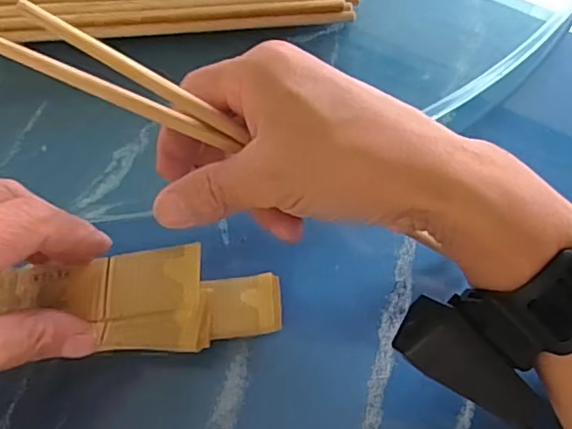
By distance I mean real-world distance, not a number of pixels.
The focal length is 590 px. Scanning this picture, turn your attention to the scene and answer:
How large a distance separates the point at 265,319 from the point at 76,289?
0.092m

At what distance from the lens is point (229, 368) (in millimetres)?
321

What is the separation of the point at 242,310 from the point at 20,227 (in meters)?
0.120

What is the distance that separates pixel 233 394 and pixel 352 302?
7.8 cm

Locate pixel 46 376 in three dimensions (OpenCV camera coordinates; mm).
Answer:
(-116, 81, 324)

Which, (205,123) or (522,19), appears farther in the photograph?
(522,19)

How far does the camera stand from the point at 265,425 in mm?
309

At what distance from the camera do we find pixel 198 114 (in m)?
0.268

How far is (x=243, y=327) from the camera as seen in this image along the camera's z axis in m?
0.320

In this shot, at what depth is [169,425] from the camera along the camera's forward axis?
311mm

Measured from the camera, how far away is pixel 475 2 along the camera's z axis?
0.419 metres

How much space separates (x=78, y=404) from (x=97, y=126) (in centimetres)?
16.2

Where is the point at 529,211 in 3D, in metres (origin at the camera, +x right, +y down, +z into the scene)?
(0.096, -0.001, 0.220)

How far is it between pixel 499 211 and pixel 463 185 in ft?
0.059

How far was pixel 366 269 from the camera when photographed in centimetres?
34.1

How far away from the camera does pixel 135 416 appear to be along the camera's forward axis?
31.4 cm

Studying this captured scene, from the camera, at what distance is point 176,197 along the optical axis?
0.872 ft

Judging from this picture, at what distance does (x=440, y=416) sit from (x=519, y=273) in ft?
0.370

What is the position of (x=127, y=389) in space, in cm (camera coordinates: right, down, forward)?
(-7.7, 8.8, 31.9)
